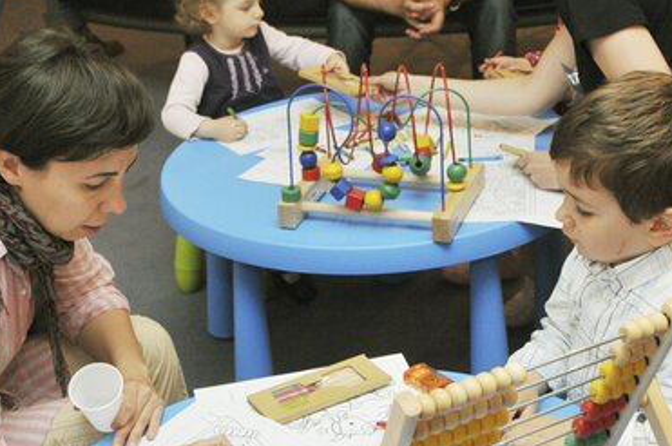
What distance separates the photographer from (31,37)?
5.13 ft

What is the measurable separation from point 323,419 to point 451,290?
63.6 inches

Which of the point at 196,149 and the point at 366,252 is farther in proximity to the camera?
the point at 196,149

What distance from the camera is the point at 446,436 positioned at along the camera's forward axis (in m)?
1.12

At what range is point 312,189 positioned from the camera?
2288 millimetres

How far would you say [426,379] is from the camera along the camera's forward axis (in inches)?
63.9

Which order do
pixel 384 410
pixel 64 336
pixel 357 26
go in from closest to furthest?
1. pixel 384 410
2. pixel 64 336
3. pixel 357 26

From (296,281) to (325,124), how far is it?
59 cm

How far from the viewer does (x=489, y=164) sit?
241cm

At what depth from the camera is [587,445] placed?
1.32 meters

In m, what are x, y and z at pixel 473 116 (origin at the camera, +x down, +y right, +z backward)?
(-0.26, 0.33, -2.67)

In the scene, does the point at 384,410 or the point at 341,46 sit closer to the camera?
the point at 384,410

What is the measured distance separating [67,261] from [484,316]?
3.12 feet

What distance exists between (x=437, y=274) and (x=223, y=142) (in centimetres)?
89

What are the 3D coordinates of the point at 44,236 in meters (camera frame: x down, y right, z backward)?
(0.02, -0.44, -1.63)

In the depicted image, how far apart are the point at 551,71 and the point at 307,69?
69cm

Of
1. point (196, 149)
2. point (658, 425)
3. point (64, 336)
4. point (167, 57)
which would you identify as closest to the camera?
point (658, 425)

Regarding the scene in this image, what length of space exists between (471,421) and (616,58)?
4.02 feet

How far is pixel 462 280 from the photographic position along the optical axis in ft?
10.4

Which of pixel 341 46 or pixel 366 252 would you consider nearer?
pixel 366 252

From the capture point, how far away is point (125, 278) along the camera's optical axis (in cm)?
330

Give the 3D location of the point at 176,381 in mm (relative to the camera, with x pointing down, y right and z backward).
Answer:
(306, -308, -2091)

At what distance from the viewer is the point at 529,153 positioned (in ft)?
7.76
